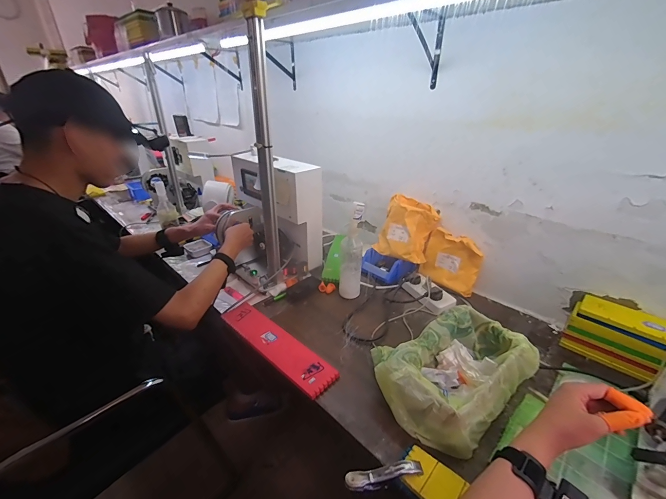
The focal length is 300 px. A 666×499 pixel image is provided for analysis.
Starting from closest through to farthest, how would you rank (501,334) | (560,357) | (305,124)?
(501,334) < (560,357) < (305,124)

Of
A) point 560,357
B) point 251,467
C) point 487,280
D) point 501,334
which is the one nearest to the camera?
point 501,334

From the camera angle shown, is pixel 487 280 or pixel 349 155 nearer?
pixel 487 280

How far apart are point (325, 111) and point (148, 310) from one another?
91.3cm

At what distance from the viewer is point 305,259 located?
3.188ft

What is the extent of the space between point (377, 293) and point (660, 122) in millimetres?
686

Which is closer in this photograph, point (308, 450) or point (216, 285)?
point (216, 285)

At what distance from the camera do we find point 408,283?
35.34 inches

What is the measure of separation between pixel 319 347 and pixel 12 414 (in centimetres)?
63.8

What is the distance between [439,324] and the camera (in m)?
0.632

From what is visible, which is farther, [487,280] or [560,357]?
[487,280]

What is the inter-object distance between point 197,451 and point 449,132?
1.353 meters

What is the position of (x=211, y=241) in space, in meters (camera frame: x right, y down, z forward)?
(-0.453, -0.030, 1.120)

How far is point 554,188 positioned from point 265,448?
1.163 metres

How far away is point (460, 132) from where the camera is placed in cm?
79.6

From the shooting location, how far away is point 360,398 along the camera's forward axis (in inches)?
23.40

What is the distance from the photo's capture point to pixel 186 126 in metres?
1.411

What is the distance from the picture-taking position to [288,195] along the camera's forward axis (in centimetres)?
86.2

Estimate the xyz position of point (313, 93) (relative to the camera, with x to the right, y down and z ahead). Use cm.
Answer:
(-7.6, -60.1, 115.8)

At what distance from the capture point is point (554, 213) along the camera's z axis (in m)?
0.709

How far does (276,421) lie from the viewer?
3.586 feet

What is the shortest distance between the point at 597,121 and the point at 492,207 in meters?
0.267

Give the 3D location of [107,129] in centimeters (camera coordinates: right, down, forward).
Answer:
(-51.1, -27.3, 68.3)
